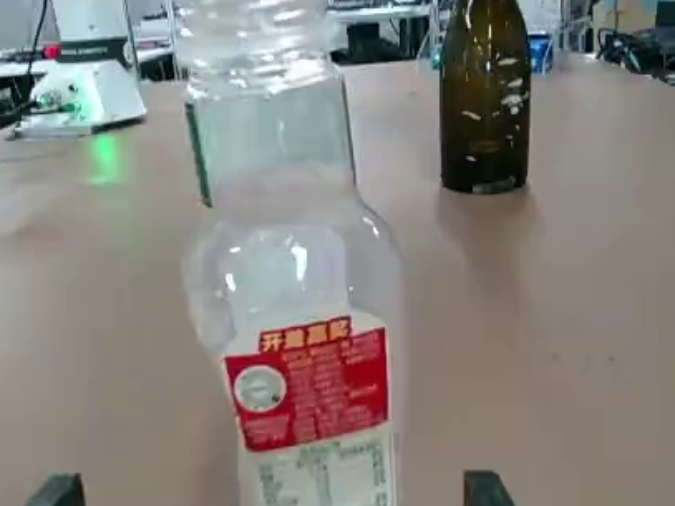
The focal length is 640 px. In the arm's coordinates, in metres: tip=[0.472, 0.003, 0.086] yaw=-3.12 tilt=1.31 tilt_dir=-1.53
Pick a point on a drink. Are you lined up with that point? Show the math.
Drink: pixel (292, 267)
Going straight down, the gripper lands: below the image
Offset right in the image ~ 0.006 m
Offset up in the image ~ 0.018 m
Image right, in the arm's axes = (cos(yaw), sin(yaw)) = (cos(-3.12), sin(-3.12)) = (-1.000, -0.022)
Image up, in the arm's axes = (-sin(yaw), cos(yaw)) = (0.022, -1.000)
Move = offset right * image right + offset up * image up = 0.006 * (-1.000, -0.022) + 0.018 * (0.022, -1.000) = (-0.006, -0.018) m
Target = tip + move = (0.472, 0.003) + (-0.006, -0.018) = (0.466, -0.015) m
Length of the move = sqrt((-0.006)**2 + (-0.018)**2) = 0.019 m
Lined up (within 0.02 m)? 0.019 < 0.02, so yes
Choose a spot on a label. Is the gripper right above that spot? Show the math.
Label: pixel (310, 395)
Going straight down, the gripper lands: below the image
Offset right in the image ~ 0.008 m
Offset up in the image ~ 0.013 m
Image right, in the arm's axes = (cos(yaw), sin(yaw)) = (cos(-3.12), sin(-3.12)) = (-1.000, -0.022)
Image up, in the arm's axes = (-sin(yaw), cos(yaw)) = (0.022, -1.000)
Move = offset right * image right + offset up * image up = 0.008 * (-1.000, -0.022) + 0.013 * (0.022, -1.000) = (-0.008, -0.013) m
Target = tip + move = (0.472, 0.003) + (-0.008, -0.013) = (0.464, -0.010) m
Length of the move = sqrt((-0.008)**2 + (-0.013)**2) = 0.015 m
Lined up (within 0.02 m)? 0.015 < 0.02, so yes
